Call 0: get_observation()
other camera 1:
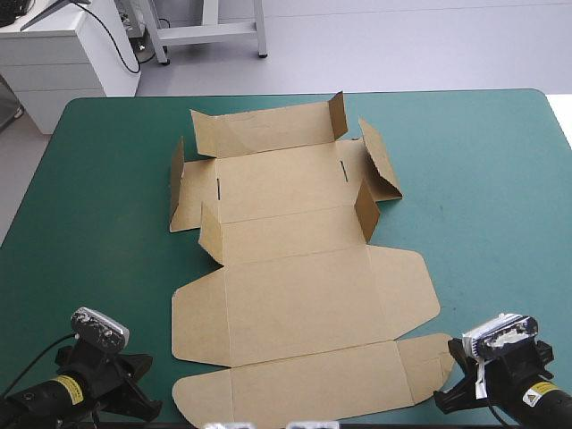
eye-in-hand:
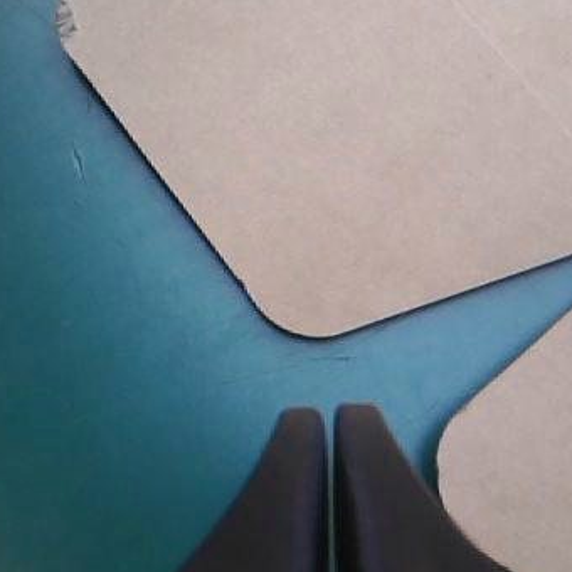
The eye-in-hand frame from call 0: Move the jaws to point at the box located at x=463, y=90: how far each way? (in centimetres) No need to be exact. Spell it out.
four centimetres right / three centimetres up
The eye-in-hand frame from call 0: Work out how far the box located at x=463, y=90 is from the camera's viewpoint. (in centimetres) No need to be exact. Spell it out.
twenty-three centimetres
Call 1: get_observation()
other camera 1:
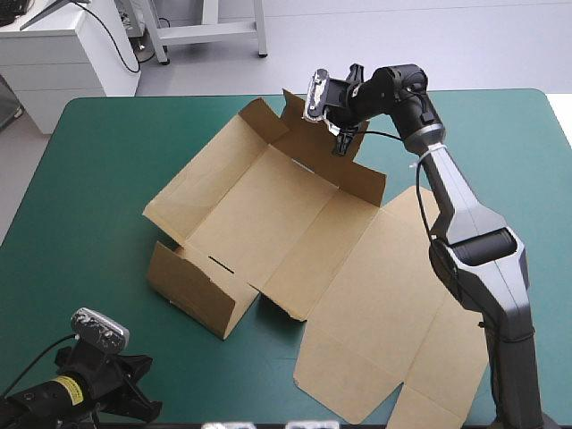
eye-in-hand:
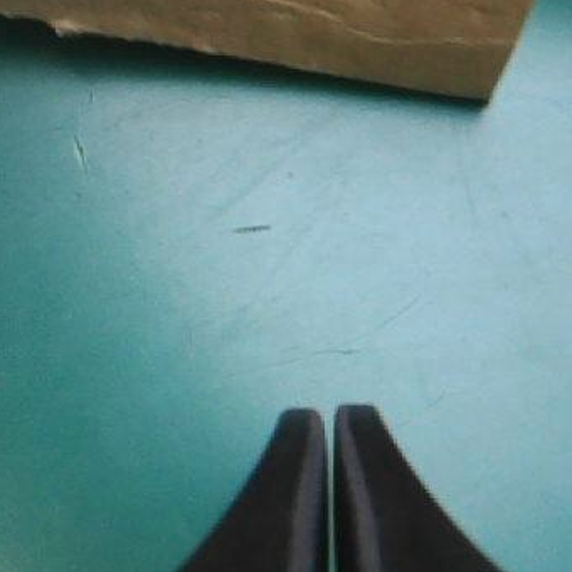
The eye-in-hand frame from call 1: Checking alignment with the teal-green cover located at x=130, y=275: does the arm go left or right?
left
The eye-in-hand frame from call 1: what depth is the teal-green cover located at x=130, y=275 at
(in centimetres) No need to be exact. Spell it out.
twenty-one centimetres
